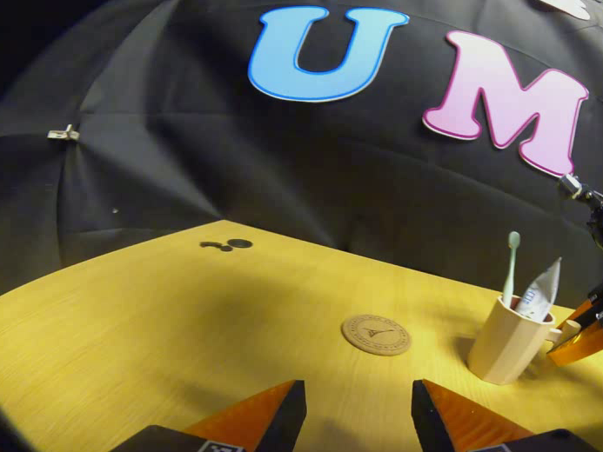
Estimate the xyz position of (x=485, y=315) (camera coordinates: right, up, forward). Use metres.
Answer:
(0.332, -0.180, 0.400)

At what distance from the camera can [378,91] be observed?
0.483 m

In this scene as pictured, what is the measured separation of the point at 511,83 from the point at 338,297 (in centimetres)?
59.3

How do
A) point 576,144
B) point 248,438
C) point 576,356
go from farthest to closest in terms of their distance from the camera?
point 576,144
point 576,356
point 248,438

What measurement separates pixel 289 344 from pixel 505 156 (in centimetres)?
54.8

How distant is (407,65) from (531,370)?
0.641 m

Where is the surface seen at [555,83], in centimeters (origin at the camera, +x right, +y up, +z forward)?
(50.6, 39.8, 33.6)

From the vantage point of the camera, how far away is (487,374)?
219 millimetres

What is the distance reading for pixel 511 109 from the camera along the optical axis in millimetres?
399

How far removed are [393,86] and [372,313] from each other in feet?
1.575

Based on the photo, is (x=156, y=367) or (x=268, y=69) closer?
(x=156, y=367)

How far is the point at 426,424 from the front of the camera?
0.083m

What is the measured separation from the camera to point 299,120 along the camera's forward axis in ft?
1.819

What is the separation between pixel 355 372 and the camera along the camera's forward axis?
9.27 inches

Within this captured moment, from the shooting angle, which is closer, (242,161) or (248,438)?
(248,438)

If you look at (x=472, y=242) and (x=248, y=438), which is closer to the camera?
(x=248, y=438)

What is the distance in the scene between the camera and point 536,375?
8.27 inches

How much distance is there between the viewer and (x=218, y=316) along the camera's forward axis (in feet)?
0.998

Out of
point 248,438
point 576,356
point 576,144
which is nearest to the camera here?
point 248,438

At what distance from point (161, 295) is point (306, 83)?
504 millimetres

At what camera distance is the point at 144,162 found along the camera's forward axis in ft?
2.086

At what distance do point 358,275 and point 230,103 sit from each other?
524 millimetres

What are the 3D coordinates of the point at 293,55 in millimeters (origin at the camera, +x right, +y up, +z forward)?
(-44, 420, 498)
